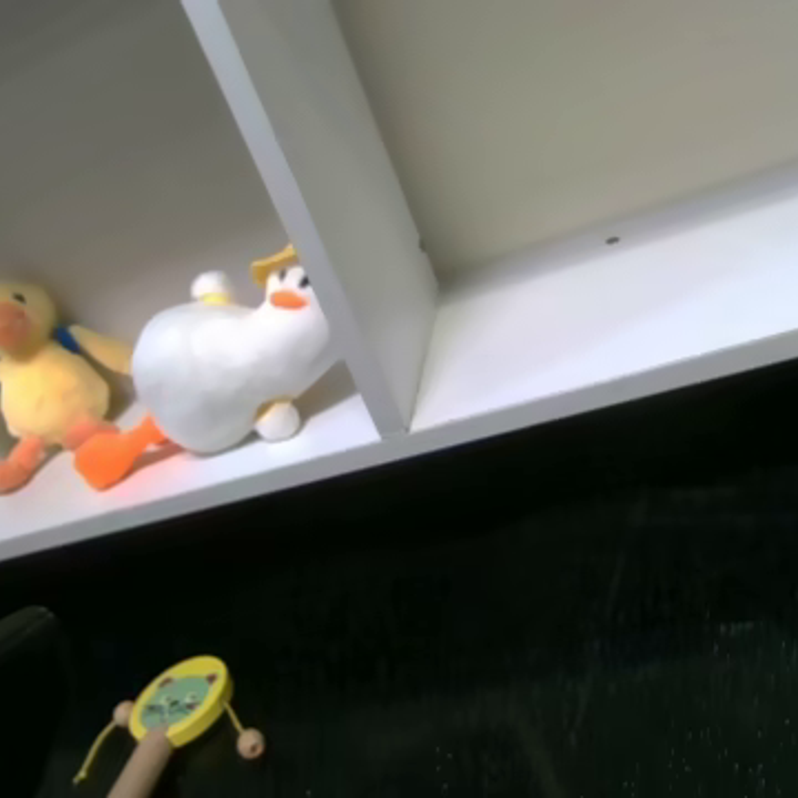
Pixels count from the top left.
Would nudging the rattle rightward in the camera's view give it more room from the yellow plush duck at (41, 380)?
A. no
B. yes
B

Suppose a haze effect is added that grows stronger toward the top of the picture; which of the yellow plush duck at (41, 380) or the rattle looks hazier?
A. the yellow plush duck
B. the rattle
A

Picture this frame reflected across its horizontal center line. On which side of the rattle, right or left, does the yellow plush duck at (41, 380) land?
A. right
B. left
B

If you scatter-plot the objects' pixel coordinates on matplotlib's default y-up axes without inverting them, which of the rattle or the white plush duck at (227, 357) is plotted higher?
A. the white plush duck
B. the rattle
B

